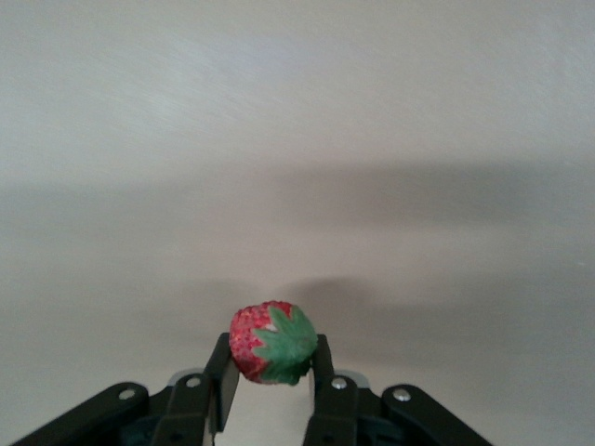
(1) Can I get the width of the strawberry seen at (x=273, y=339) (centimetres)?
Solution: 3.4
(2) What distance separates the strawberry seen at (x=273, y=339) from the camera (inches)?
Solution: 5.4
